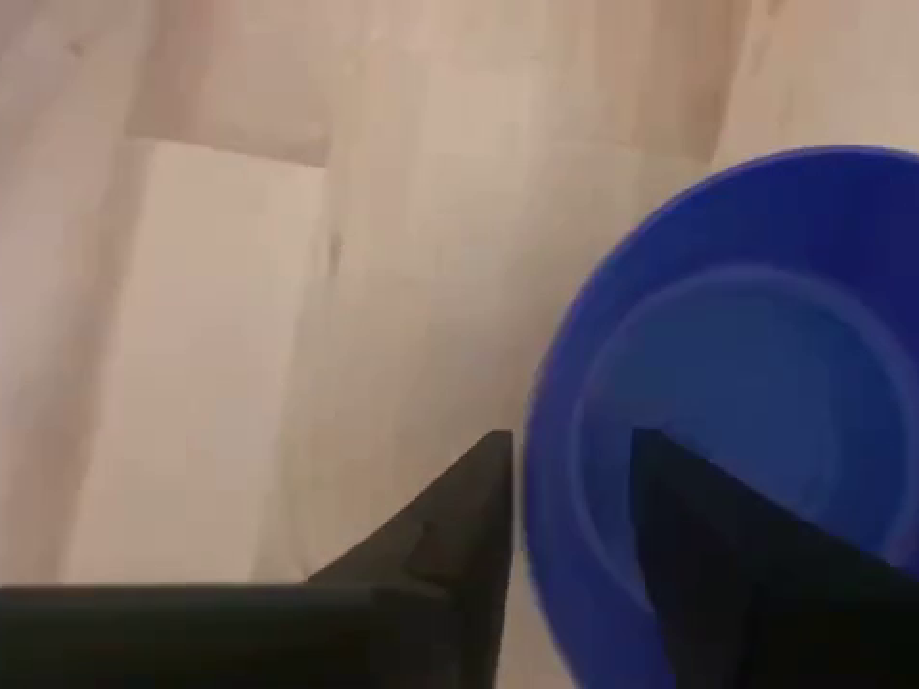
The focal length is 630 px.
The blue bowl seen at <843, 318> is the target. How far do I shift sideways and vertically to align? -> 0.064 m to the right, 0.013 m up
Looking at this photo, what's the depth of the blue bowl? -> approximately 0.142 m
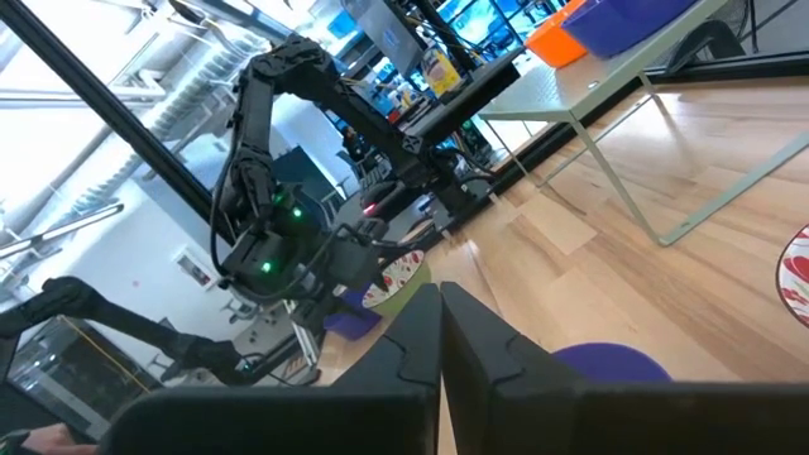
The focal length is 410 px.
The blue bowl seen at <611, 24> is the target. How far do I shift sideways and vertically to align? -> 0.166 m to the right, 0.099 m up
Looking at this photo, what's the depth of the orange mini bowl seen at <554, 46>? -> approximately 0.457 m
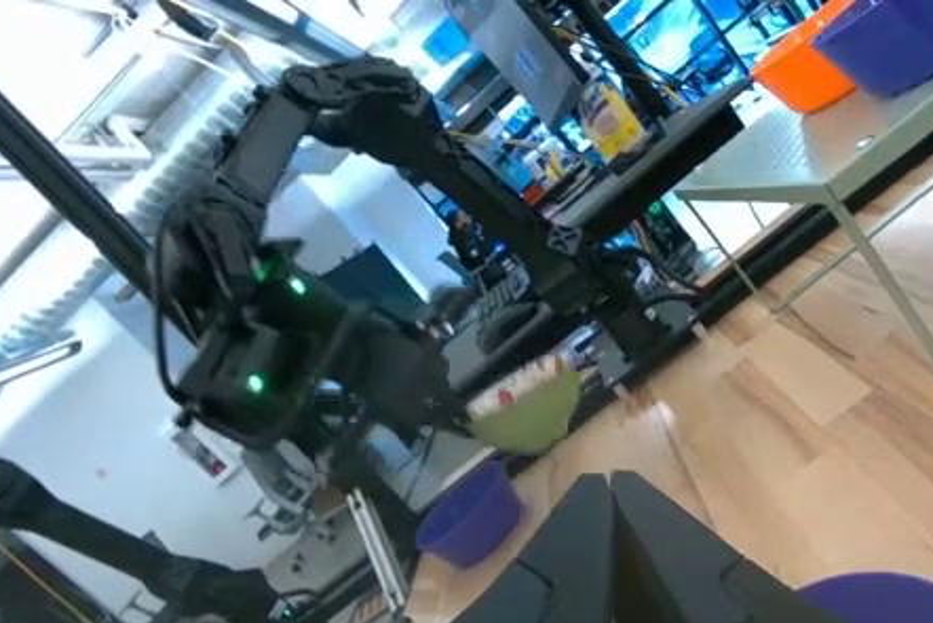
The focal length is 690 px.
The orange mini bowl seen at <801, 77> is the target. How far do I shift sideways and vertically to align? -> 0.160 m to the right, 0.090 m up
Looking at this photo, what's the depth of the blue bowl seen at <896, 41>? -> approximately 0.343 m
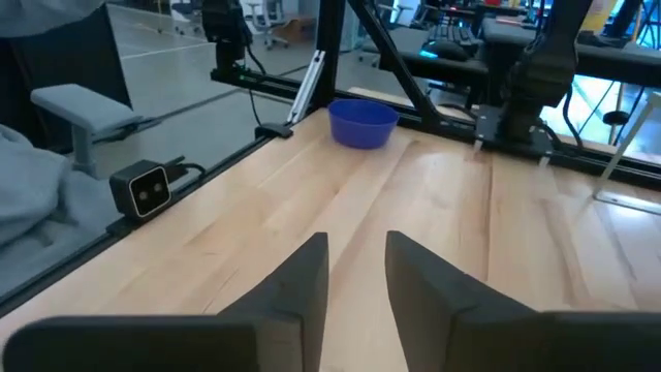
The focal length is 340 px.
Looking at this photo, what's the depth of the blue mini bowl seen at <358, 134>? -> approximately 0.529 m
